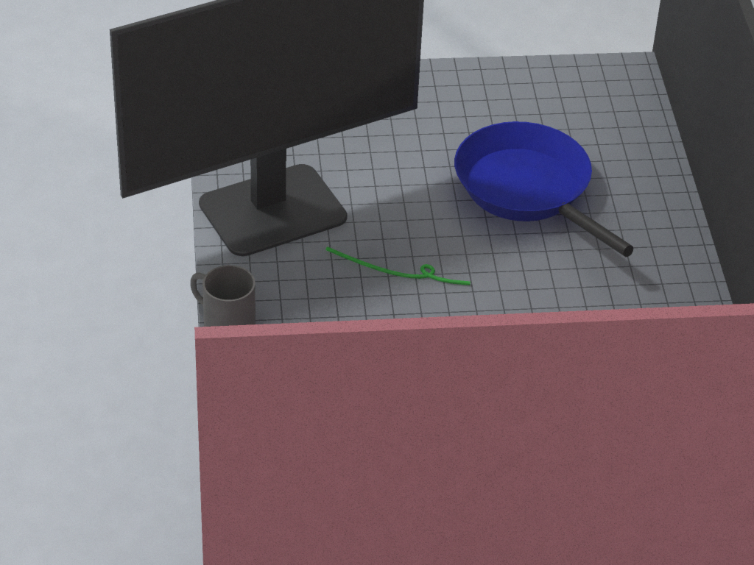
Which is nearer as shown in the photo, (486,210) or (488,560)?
(488,560)

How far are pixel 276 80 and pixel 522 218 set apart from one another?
50.5cm

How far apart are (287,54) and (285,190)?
30.1cm

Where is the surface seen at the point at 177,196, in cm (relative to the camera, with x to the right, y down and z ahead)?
(-45.6, -19.8, 476.0)

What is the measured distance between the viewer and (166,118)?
130.32 inches

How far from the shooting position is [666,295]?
3.454m

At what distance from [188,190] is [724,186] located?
165.5 cm

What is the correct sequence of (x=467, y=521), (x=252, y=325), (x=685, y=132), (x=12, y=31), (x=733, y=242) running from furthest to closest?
(x=12, y=31)
(x=685, y=132)
(x=733, y=242)
(x=467, y=521)
(x=252, y=325)

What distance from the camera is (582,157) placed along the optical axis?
364.5 cm

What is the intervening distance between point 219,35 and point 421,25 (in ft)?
1.243

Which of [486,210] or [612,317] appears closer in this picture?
[612,317]

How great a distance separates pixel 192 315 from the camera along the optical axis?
4.482 m

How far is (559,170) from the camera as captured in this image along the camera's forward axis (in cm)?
367.0

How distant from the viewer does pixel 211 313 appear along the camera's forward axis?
3.301 m

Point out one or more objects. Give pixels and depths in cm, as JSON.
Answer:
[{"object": "monitor", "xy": [258, 102], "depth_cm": 338.4}, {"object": "mug", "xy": [226, 296], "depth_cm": 337.3}]

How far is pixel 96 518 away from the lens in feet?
13.340

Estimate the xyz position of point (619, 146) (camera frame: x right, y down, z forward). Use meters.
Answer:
(0.436, -0.245, 3.730)

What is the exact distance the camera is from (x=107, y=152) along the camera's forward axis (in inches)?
191.41
